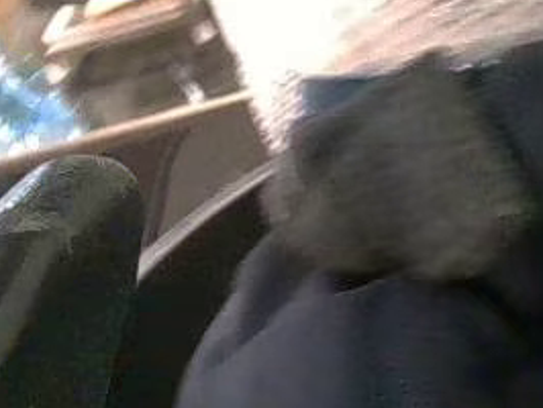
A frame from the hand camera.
depth of pixel x=260, y=9
A. 49 cm
B. 85 cm
C. 28 cm
D. 146 cm
C.
Compare the depth of pixel x=401, y=17 and pixel x=505, y=182. Which is farther?
A. pixel x=401, y=17
B. pixel x=505, y=182
A.
How far is pixel x=507, y=368 to pixel x=505, y=182?
A. 11 cm
B. 3 cm
C. 6 cm
B.
How far apart, point to point, are pixel x=519, y=333 and pixel x=260, y=9?
A. 4 cm
B. 7 cm
C. 17 cm
D. 11 cm
C.
Depth of pixel x=317, y=145 minus depth of pixel x=507, y=368?
A. 6 cm
B. 3 cm
C. 2 cm
D. 1 cm
B.
distance camera pixel x=519, y=333
A. 15 cm
B. 26 cm
C. 8 cm
A.
Find the distance between pixel x=401, y=341 and the camera.
A. 15 cm
B. 10 cm
A.
Determine the distance from pixel x=401, y=17 to pixel x=401, y=341.
A. 15 cm
B. 8 cm
C. 28 cm
A.
